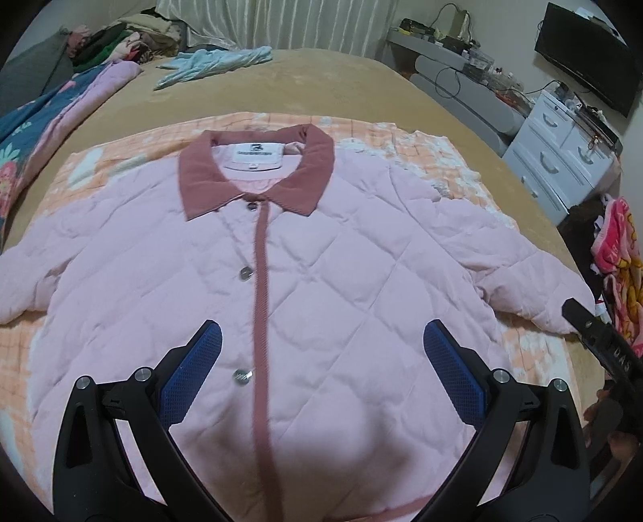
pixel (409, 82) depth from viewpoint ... 91.9 centimeters
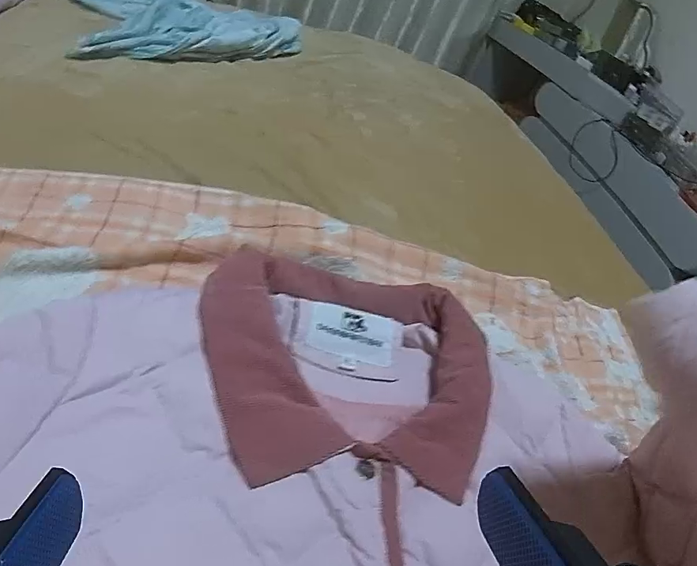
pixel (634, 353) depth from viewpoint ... 60.5 centimeters
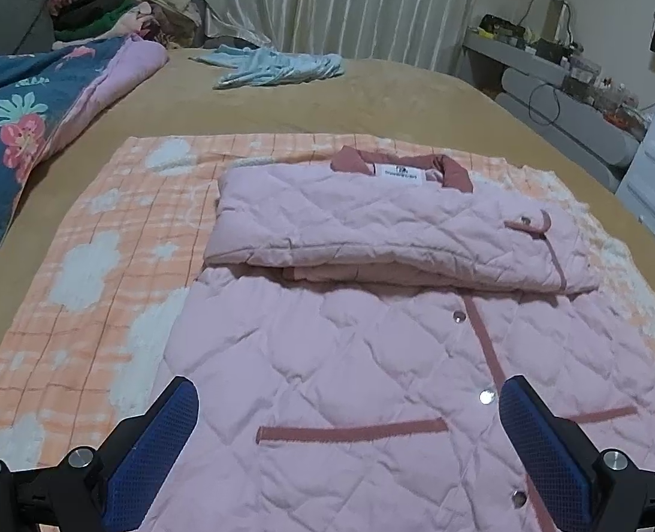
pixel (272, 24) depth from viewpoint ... 222.4 centimeters
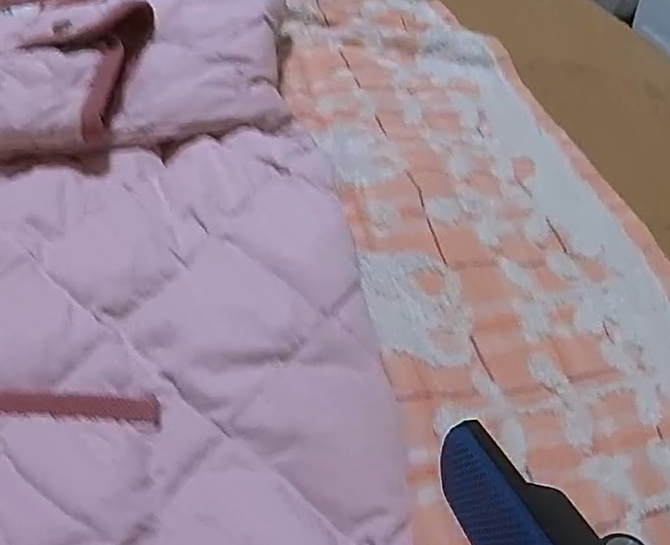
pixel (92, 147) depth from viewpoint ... 32.8 centimeters
